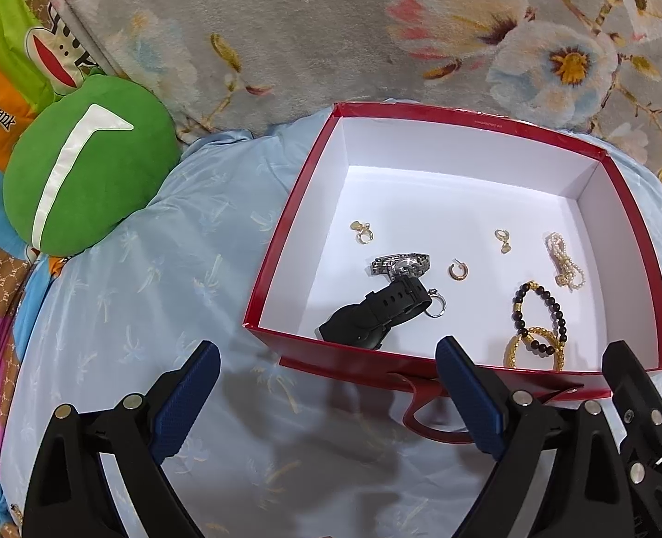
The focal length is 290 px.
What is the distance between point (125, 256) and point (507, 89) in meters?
0.590

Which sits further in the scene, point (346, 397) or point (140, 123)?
point (140, 123)

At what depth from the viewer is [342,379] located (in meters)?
0.212

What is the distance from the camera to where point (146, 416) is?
2.44 inches

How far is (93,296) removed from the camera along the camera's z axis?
29.0 cm

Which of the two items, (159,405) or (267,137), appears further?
(267,137)

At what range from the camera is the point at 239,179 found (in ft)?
1.148

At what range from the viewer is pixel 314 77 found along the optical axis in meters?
0.327

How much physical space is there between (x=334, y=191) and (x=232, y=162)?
0.178 m

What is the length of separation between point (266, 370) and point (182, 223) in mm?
228

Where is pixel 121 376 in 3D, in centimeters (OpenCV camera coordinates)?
(-22.0, 11.6, 22.5)

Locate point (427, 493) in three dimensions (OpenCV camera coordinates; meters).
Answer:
(0.072, 0.165, 0.152)

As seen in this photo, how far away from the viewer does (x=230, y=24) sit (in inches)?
9.61

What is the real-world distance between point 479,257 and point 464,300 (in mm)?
51

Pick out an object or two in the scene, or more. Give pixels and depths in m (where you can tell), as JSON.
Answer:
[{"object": "green cushion", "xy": [84, 167]}, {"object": "black bead bracelet", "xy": [540, 315]}, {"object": "black watch", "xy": [371, 313], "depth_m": 0.207}, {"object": "red strap", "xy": [423, 422]}, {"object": "red box", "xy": [275, 246], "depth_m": 0.183}, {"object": "silver ring", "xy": [436, 306]}]

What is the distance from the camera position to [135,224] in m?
0.358

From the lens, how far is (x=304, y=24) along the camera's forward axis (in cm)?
24.9

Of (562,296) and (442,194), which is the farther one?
(442,194)
